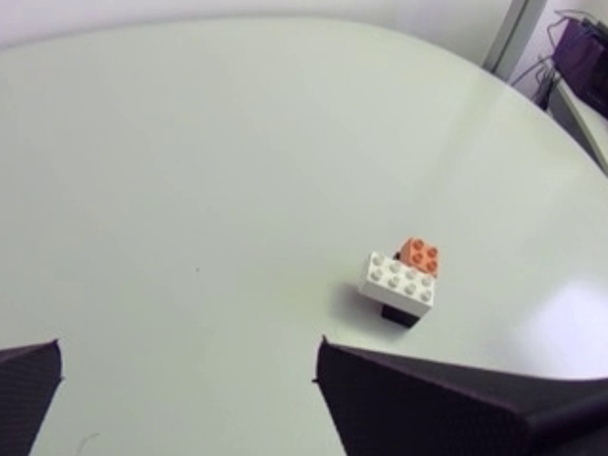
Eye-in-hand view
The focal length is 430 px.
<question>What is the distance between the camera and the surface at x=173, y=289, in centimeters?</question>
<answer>32.5 cm</answer>
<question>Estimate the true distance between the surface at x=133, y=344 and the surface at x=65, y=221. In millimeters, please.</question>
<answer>133 mm</answer>
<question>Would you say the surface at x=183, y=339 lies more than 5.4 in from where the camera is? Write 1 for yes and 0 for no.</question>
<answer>1</answer>
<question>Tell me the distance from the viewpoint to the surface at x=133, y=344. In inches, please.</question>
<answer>11.2 in</answer>
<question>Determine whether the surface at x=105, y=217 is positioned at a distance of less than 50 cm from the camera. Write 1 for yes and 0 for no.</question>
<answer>1</answer>
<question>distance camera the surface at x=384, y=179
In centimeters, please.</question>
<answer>49.7 cm</answer>
